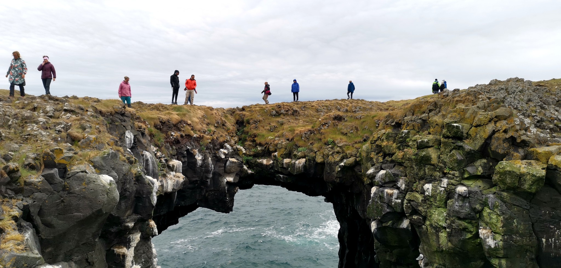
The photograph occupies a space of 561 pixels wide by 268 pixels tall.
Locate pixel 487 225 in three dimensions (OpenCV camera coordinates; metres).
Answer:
(11.17, 4.93, 16.94)

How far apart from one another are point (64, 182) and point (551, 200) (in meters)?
23.3

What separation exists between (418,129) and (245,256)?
115ft

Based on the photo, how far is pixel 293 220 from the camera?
216ft

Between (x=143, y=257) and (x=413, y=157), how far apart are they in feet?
64.1

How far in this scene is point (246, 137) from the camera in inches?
1455

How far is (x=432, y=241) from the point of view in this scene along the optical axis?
19750mm

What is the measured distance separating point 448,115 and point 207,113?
81.8ft

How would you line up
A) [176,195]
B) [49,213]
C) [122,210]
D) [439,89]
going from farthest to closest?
[439,89] > [176,195] > [122,210] > [49,213]

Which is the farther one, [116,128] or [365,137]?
[365,137]

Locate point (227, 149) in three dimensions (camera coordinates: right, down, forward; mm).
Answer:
(-5522, 1647, 32562)

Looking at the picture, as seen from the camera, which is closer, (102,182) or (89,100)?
(102,182)

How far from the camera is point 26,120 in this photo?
17656mm

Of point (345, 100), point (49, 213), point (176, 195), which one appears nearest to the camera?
point (49, 213)

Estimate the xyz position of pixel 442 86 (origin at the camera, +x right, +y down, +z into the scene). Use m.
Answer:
(18.66, -5.42, 36.12)

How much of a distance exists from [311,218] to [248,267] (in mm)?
24472

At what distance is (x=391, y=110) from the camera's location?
37.7m

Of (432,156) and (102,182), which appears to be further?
(432,156)

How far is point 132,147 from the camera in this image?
22.6 m

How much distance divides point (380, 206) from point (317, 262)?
26.4 metres

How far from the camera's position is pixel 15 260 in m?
10.4

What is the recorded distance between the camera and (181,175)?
2631 cm

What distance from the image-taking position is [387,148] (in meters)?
24.4
